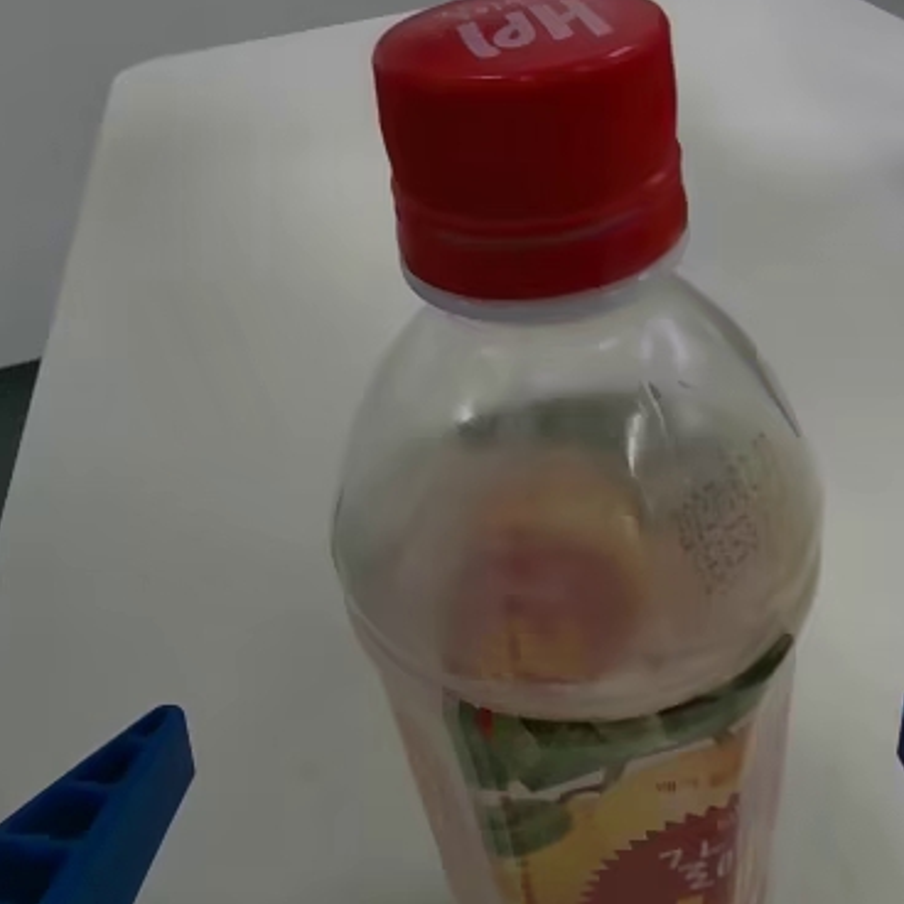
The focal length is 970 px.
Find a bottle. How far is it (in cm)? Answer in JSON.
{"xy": [583, 561], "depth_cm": 10.7}
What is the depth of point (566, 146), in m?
0.089
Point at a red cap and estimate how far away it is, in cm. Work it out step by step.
Location: (512, 146)
Endpoints: (390, 159), (674, 130)
Apparent span = √((674 − 390)² + (159 − 130)²) = 285 px
Real span ≈ 2.8 cm
Distance from the camera = focal length × real span ÷ apparent span = 970 × 2.8 ÷ 285 = 9.5 cm
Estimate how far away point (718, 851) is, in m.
0.142
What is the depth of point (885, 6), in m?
2.007
